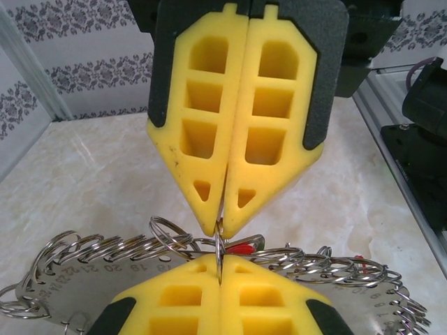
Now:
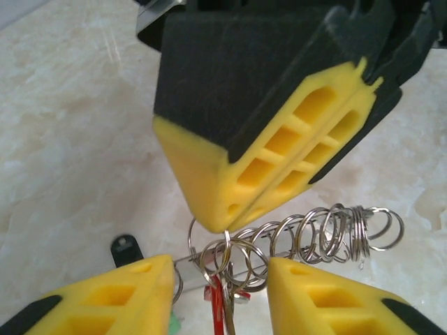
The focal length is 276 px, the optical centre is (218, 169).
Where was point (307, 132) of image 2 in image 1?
moved
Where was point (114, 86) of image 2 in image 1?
[94, 212]
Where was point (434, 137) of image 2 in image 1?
[353, 176]
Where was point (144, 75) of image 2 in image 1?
[116, 193]
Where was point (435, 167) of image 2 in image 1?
[358, 203]
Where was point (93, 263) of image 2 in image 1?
out of view
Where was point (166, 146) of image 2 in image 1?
moved
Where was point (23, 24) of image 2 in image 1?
[11, 177]
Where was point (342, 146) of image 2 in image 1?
moved
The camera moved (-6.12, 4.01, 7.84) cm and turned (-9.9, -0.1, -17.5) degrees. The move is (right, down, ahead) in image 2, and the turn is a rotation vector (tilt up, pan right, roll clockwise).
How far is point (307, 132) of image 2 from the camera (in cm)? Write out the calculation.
Same point in image 1: it moved, so can't triangulate
Depth by eye ~ 6.8 cm
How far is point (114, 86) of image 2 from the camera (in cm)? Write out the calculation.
Same point in image 1: (94, 212)
Lens distortion: small
With the camera's turn undone = (94, 212) rotated by (9.9, 0.1, 17.5) degrees = (95, 126)
Shift in y = 126 - 86 = 40 px
Pixels from centre = 126 - 169 = -43 px
Depth = (focal length * move down - pixels from centre * move ahead) / shift = (276 * 4.01 - (-43) * 7.84) / 40 = (1106.76 - (-337.12)) / 40 = 1443.88 / 40 = 36.1 cm
